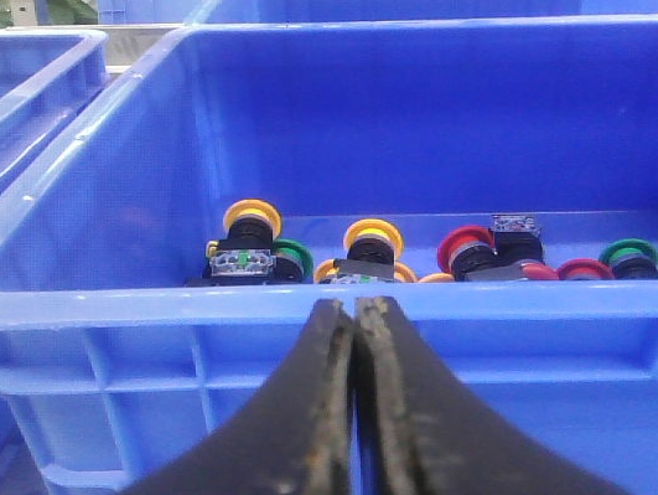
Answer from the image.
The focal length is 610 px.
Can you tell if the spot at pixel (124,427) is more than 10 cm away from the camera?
yes

